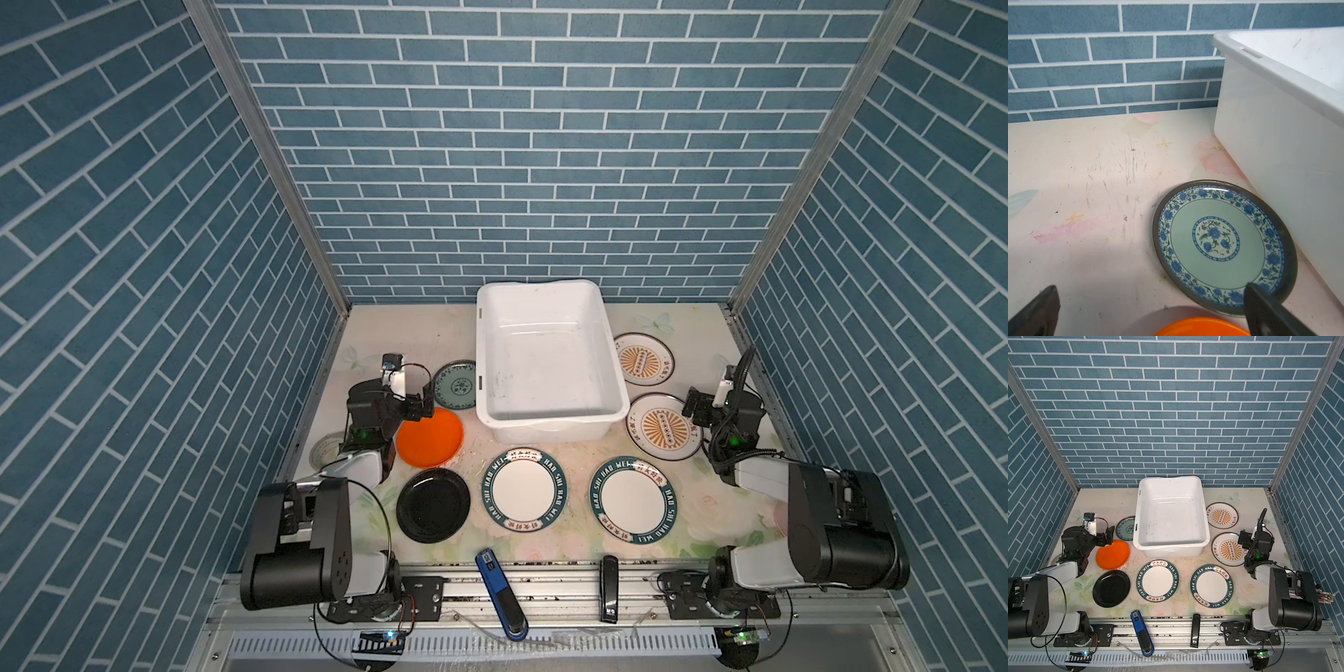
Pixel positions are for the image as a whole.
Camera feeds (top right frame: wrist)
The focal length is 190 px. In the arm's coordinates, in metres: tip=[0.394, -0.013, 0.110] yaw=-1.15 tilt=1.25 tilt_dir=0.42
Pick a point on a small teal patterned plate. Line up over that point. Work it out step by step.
Small teal patterned plate: pixel (1219, 241)
Where the gripper would land: (1147, 334)
Error right in the image ≈ 0.084 m
Error up in the image ≈ 0.080 m
Image right, in the arm's axes = (cos(yaw), sin(yaw)) = (cos(-1.15), sin(-1.15)) = (0.408, -0.913)
Image up, in the arm's axes = (-sin(yaw), cos(yaw)) = (0.913, 0.408)
Move = error right × image right + error up × image up = 0.084 × (0.408, -0.913) + 0.080 × (0.913, 0.408) = (0.107, -0.044) m
Goal = tip + move = (0.394, -0.013) + (0.107, -0.044) = (0.501, -0.057) m
Length of the move = √(0.107² + (-0.044)²) = 0.116 m
Lined up to begin with (within 0.02 m)? 0.116 ≥ 0.02, so no
